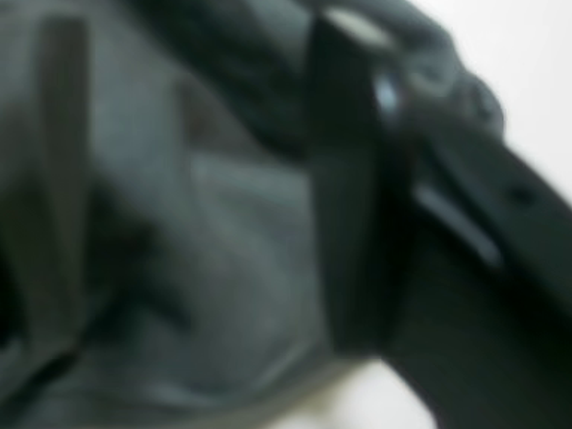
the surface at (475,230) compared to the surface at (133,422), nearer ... surface at (475,230)
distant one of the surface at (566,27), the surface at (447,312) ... surface at (566,27)
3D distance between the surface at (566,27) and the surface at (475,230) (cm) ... 13.6
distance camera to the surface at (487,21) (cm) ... 19.6
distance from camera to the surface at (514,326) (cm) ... 7.4
